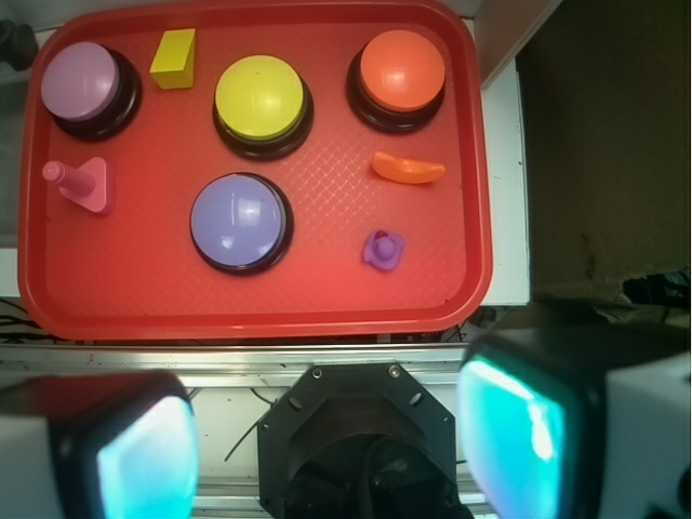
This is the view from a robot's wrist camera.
Point to a purple button, then give the depth in millimeters. -> (x=240, y=222), 283 mm
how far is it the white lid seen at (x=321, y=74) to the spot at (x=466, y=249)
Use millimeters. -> I don't see the white lid anywhere in the frame.
What's the distance between the spot at (x=317, y=204) and the spot at (x=460, y=161) (millimeters)? -> roughly 136 mm
